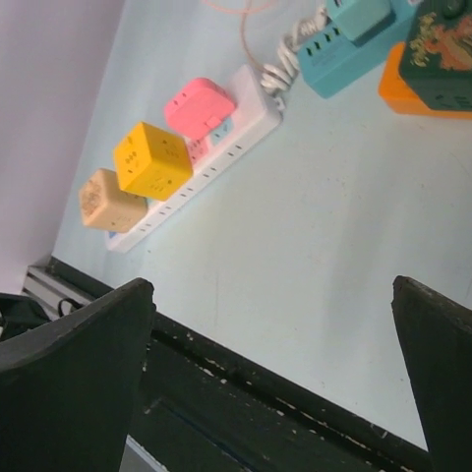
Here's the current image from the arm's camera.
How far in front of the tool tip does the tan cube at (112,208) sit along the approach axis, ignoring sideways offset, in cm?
It's 25.5 centimeters.
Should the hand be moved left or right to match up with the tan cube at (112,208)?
Left!
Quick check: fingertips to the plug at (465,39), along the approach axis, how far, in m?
Still 0.166 meters.
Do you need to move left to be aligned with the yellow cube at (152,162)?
Yep.
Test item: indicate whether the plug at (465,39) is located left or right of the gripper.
The answer is right.
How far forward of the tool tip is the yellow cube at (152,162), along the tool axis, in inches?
Around 10.1 inches forward.
